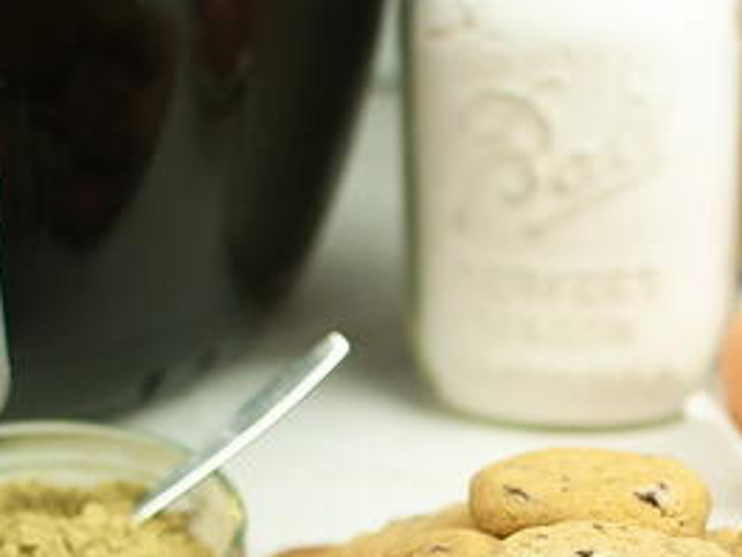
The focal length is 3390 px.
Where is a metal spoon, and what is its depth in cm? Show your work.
Position in the image: (248, 423)
Endpoints: (133, 519), (344, 338)
Size in the image = sqrt((344 - 133)^2 + (519 - 338)^2) = 278 px
True size: about 7.2 cm
Distance = focal length * true size / size in the image = 3390 * 7.2 / 278 = 87.8 cm
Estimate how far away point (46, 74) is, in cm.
87.5
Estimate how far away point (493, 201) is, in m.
0.960
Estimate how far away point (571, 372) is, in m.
0.983
